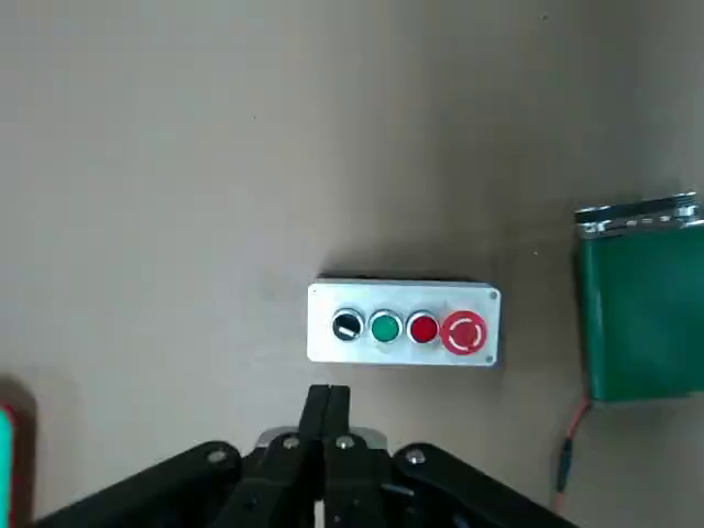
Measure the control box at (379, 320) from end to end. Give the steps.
Physical size ≈ 16.9 cm
Endpoints: (308, 319), (498, 324)
Size in the image = √((498 - 308)² + (324 - 319)²) = 190 px
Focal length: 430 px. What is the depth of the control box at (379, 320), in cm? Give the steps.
Distance = focal length · physical size / size in the image = 430 · 16.9 / 190 = 38.2 cm
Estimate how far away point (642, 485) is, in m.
0.466
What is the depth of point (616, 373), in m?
0.386
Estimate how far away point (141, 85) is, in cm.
42.2
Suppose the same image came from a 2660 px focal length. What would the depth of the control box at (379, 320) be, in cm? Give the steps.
Distance = focal length · physical size / size in the image = 2660 · 16.9 / 190 = 236.6 cm
